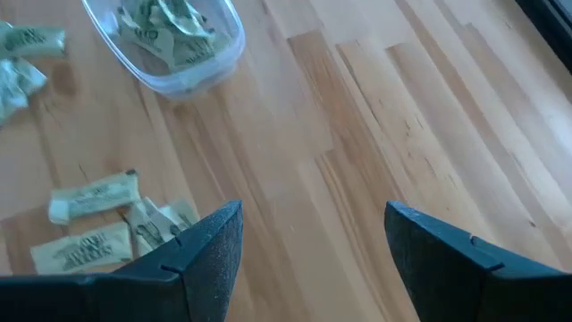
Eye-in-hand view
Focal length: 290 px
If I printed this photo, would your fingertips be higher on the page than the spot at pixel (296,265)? Yes.
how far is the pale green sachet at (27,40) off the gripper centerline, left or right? Left 9.3 in.
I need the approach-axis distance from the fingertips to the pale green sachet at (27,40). Around 6.7 in.
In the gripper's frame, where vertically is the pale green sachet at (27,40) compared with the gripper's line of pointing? Up 2.6 in.
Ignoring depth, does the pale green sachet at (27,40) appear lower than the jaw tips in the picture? No.
